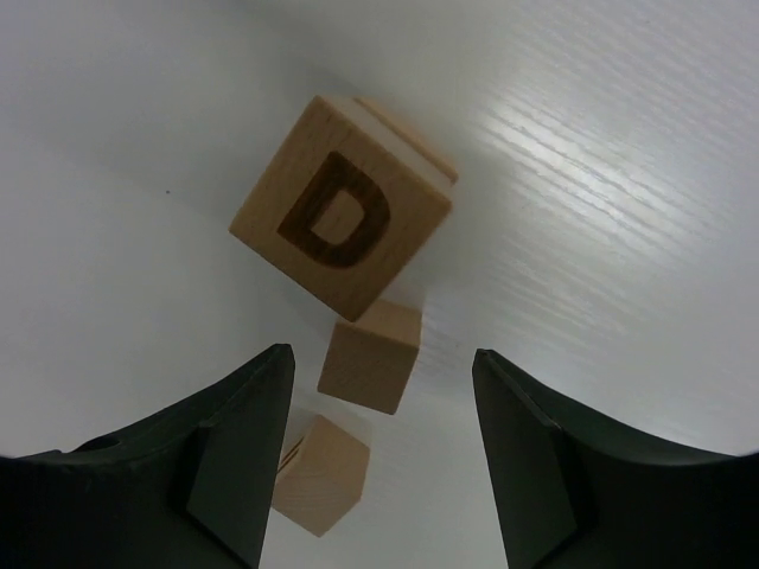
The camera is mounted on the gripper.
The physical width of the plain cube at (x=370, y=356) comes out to 3 centimetres.
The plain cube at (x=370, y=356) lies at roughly 16 centimetres from the camera.
